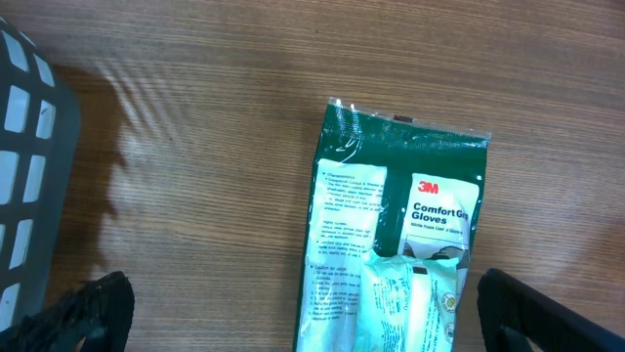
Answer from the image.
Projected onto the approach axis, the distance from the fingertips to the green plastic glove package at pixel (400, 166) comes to 14.4cm.
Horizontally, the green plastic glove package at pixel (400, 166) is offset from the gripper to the right.
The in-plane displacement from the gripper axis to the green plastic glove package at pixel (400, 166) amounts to 6.5cm to the right and 2.5cm down.
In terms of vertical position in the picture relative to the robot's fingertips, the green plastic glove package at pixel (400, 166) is further up.
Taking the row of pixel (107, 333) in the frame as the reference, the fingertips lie above it.
